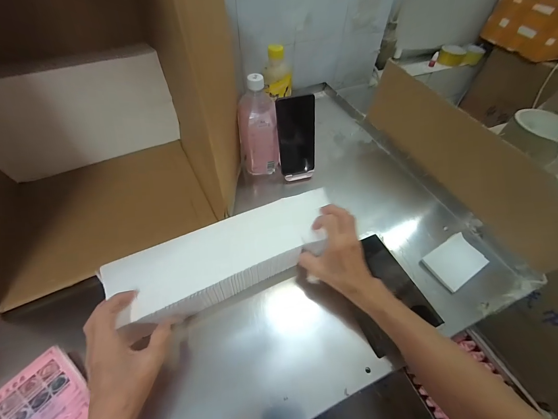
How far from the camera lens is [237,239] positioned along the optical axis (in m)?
0.40

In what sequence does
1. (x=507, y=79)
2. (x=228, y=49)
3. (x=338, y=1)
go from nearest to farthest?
(x=228, y=49), (x=338, y=1), (x=507, y=79)

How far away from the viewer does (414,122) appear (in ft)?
1.75

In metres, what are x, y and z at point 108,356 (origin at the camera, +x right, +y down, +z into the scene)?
(-0.183, 0.158, 0.269)

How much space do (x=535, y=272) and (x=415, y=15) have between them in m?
1.22

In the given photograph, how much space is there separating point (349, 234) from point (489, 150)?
28.5cm

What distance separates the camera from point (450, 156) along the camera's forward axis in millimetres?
488

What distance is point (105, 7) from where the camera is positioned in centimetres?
49.1

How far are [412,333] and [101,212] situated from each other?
558 mm

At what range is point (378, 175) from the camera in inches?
22.47

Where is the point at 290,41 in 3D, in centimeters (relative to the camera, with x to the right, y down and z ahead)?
(3.1, -43.8, 65.5)

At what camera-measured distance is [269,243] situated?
397mm

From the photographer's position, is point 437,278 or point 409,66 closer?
point 437,278

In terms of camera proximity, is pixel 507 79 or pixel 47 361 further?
pixel 507 79

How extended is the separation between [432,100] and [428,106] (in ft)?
0.04

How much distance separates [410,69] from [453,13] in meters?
0.28

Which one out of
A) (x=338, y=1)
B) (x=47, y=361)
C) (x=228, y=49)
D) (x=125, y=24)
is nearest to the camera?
(x=47, y=361)

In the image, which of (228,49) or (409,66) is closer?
(228,49)

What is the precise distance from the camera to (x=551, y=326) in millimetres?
503

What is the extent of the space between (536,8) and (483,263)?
36.37 inches

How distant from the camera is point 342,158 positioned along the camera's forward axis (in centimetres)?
61.9

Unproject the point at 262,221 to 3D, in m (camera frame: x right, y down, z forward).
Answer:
(-0.028, 0.020, 0.419)

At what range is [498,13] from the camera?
2.921 ft
